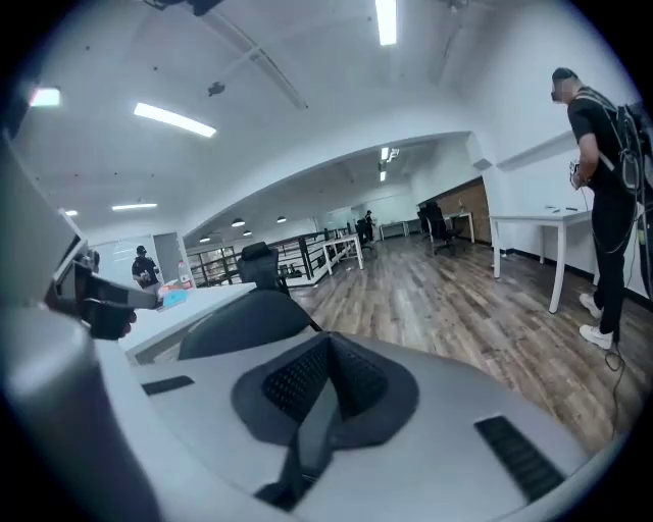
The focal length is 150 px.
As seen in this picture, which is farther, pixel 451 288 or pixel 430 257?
pixel 430 257

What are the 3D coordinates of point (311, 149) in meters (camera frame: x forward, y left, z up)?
(2.539, 0.301, 2.001)

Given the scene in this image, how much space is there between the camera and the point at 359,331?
1331 millimetres

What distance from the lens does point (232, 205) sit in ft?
11.123

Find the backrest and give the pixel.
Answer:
(245, 324)

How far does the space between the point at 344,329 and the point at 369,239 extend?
4542 mm

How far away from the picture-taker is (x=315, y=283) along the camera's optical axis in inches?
122.04

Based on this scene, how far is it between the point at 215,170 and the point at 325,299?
427.3cm

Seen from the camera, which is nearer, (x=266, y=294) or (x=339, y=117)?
(x=266, y=294)

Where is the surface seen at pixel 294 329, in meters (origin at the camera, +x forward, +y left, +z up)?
(0.468, 0.109, -0.239)

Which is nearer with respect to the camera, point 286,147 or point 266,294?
point 266,294

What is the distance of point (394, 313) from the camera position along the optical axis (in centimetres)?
146.8

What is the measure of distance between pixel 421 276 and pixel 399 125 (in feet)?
8.272

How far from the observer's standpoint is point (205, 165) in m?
3.255

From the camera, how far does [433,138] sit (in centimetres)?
197.6

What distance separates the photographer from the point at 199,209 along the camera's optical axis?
3.800 m

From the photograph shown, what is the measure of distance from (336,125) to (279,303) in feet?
10.247

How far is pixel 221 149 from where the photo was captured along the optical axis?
2967mm
